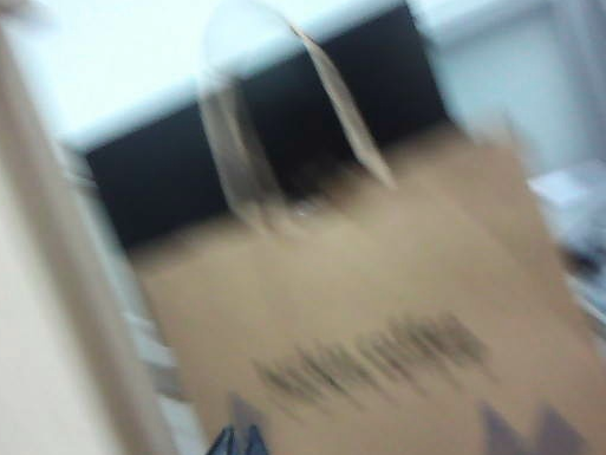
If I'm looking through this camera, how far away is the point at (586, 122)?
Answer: 0.768 m.
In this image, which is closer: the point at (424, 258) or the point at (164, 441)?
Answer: The point at (424, 258).
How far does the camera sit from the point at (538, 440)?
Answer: 0.256 m.
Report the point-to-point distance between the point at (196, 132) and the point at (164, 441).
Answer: 0.505 m.
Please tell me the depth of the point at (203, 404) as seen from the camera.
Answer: 0.293 m.
